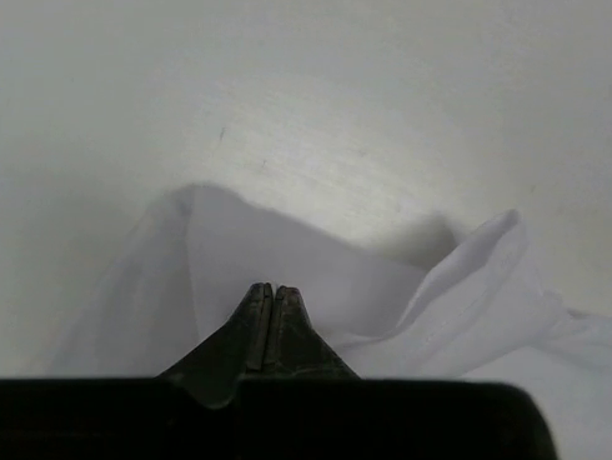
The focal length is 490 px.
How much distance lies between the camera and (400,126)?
250 millimetres

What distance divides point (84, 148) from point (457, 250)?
189 millimetres

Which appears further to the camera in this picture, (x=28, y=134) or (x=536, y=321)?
(x=536, y=321)

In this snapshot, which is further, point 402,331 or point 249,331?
point 402,331

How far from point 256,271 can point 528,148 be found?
0.155 metres

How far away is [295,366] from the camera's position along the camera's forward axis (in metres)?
0.084

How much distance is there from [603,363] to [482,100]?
155 mm

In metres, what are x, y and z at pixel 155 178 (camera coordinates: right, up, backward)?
(-0.073, 0.025, -0.237)

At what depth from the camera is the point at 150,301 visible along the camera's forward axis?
0.780 ft

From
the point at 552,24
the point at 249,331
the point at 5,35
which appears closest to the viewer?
the point at 249,331

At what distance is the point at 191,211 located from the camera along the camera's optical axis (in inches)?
9.43

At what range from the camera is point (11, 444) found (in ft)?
0.102

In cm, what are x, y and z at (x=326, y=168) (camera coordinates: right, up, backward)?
(1.0, 3.1, -24.6)

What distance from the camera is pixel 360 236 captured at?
0.249 meters

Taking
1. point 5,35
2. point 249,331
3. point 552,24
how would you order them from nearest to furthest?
1. point 249,331
2. point 5,35
3. point 552,24

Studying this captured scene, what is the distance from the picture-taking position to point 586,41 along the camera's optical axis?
260 millimetres

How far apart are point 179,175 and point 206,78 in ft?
0.162

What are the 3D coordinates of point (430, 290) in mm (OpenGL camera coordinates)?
(61, -30, -241)

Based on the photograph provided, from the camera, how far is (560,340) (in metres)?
0.261

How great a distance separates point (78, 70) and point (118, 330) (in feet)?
0.416

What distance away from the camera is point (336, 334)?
0.807 ft
